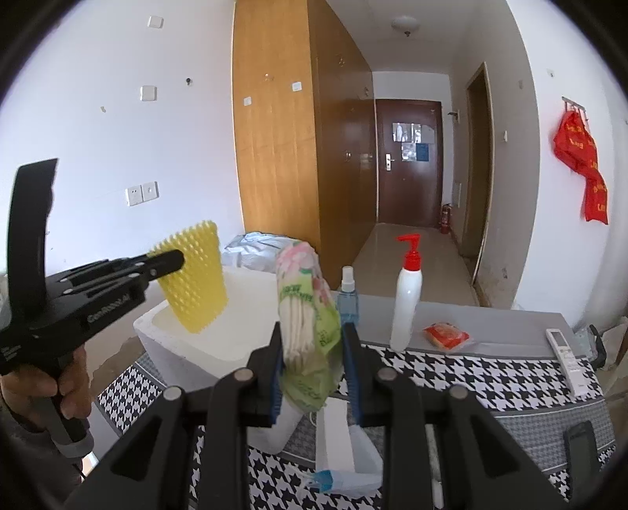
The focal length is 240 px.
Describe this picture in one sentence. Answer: A gripper holds a plastic packet above a table with a black-and-white patterned cloth, a white box and a pump bottle, while a hand at the left holds another gripper with something yellow and bumpy, and a hallway leads to a door behind.
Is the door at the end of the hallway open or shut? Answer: It is shut.
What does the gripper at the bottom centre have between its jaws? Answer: It is holding a clear plastic packet with green and pink printing.
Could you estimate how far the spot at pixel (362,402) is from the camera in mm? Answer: 68 millimetres
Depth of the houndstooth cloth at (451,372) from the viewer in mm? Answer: 319 millimetres
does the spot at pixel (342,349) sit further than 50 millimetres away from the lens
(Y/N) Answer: Y
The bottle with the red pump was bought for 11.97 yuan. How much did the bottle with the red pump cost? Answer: 11.97 yuan
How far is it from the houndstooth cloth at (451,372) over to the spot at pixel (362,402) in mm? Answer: 350 millimetres
